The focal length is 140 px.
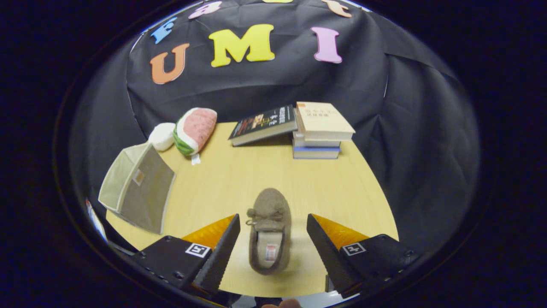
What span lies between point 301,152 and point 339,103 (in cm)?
54.0

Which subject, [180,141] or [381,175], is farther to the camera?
[381,175]

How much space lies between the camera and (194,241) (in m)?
0.070

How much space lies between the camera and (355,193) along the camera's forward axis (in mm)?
326

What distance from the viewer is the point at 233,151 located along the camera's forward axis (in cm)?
50.5

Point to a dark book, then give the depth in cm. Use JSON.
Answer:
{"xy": [263, 125], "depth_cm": 47.7}

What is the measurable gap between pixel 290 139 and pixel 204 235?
51.3 centimetres

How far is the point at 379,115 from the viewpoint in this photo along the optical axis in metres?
0.696

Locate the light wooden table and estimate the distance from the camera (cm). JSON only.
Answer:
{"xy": [342, 188], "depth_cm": 34.5}

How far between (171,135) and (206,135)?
205 millimetres

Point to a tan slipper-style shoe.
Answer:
[270, 231]

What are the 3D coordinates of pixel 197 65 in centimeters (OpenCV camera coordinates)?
(-46.2, -60.0, 50.8)

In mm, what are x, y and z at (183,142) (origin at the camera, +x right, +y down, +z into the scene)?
(-336, -57, 408)

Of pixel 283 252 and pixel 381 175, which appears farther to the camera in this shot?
pixel 381 175

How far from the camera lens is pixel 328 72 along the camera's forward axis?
1.924 ft

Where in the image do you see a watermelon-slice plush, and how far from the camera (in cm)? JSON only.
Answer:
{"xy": [194, 129], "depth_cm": 45.5}

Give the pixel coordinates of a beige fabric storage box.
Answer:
(139, 188)

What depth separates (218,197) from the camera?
340 mm

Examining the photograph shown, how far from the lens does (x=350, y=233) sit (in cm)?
8.7

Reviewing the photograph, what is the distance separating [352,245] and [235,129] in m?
0.578

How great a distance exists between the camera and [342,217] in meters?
0.274

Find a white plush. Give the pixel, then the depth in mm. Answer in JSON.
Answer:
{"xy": [162, 136], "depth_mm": 461}
